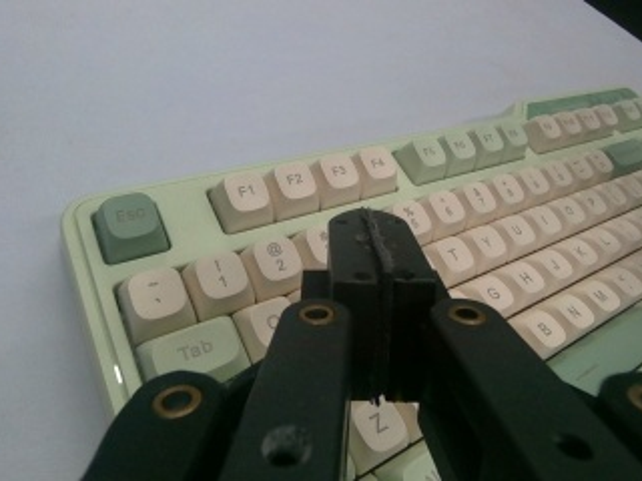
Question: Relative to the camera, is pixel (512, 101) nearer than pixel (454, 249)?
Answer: No.

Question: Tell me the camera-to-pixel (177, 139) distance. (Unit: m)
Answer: 0.209

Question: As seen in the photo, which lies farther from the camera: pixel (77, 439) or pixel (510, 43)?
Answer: pixel (510, 43)

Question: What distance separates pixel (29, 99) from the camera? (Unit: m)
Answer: 0.201

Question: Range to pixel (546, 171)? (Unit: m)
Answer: 0.207

